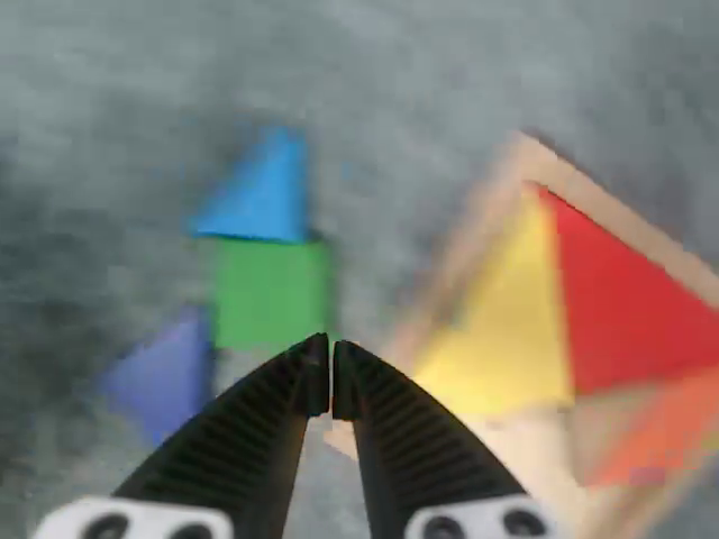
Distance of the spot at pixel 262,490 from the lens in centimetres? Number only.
8.2

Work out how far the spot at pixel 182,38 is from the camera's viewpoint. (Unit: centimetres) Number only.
15.0

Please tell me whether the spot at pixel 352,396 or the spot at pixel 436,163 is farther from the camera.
spot at pixel 436,163

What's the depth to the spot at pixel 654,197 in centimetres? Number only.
16.5

